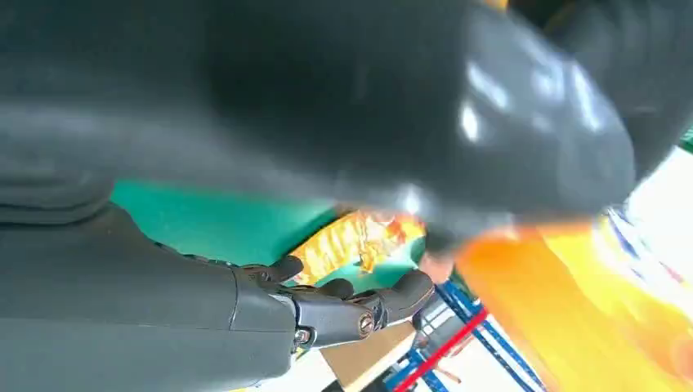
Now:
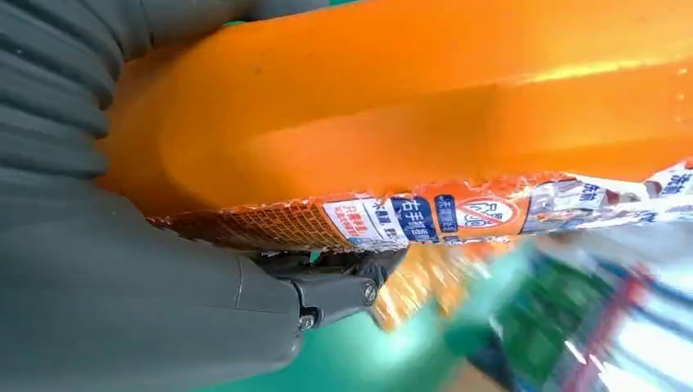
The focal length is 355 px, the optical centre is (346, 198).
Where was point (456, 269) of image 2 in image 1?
[381, 239]
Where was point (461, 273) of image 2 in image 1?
[387, 241]
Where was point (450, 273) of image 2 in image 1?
[375, 241]
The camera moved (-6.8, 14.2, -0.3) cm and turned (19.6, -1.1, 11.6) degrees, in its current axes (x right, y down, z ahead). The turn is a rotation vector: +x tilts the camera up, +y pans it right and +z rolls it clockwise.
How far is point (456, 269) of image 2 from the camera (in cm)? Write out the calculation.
In image 1: (381, 239)
Lens distortion: small
Without the rotation = (381, 239) rotated by (-19.6, 1.1, -11.6) degrees = (413, 362)
Parallax in y = 362 - 269 = 93 px
Pixels from centre = 362 - 198 = 164 px
Depth = (focal length * move down - pixels from centre * move ahead) / parallax = (355 * 14.2 - 164 * (-0.3)) / 93 = (5041 - (-49.2)) / 93 = 5090.2 / 93 = 54.7 cm
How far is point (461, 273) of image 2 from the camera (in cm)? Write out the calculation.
In image 1: (387, 241)
Lens distortion: small
Without the rotation = (387, 241) rotated by (-19.6, 1.1, -11.6) degrees = (420, 363)
Parallax in y = 363 - 273 = 90 px
Pixels from centre = 363 - 198 = 165 px
Depth = (focal length * move down - pixels from centre * move ahead) / parallax = (355 * 14.2 - 165 * (-0.3)) / 90 = (5041 - (-49.5)) / 90 = 5090.5 / 90 = 56.6 cm
